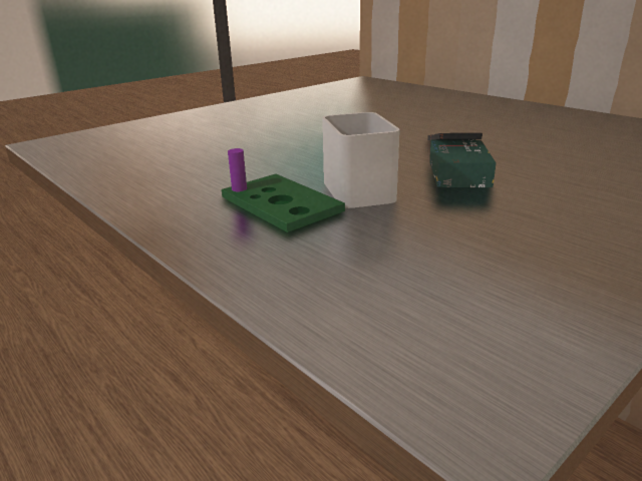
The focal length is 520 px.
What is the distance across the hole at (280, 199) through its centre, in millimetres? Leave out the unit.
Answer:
28
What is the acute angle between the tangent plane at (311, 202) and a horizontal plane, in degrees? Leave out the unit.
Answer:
1
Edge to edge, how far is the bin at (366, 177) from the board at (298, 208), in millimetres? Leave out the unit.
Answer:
5
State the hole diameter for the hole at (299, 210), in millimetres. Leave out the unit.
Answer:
22
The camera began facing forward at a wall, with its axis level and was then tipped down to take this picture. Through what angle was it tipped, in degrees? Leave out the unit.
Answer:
27
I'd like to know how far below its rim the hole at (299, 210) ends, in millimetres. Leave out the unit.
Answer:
8
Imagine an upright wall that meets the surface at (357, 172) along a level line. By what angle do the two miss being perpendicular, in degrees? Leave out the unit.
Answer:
90
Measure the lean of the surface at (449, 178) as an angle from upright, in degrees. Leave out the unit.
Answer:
0
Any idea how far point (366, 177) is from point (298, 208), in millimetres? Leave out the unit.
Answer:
80
